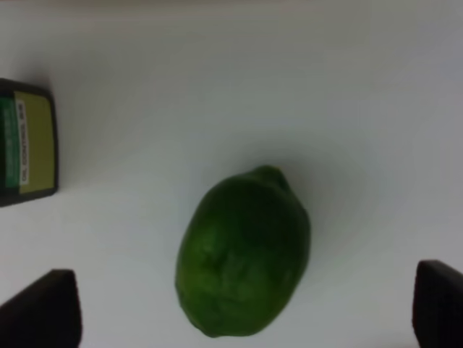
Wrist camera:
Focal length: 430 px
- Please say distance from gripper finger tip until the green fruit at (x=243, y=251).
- 80 mm.
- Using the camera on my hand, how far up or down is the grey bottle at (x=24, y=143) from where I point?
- Up: 2 mm.
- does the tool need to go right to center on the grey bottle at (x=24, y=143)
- No.
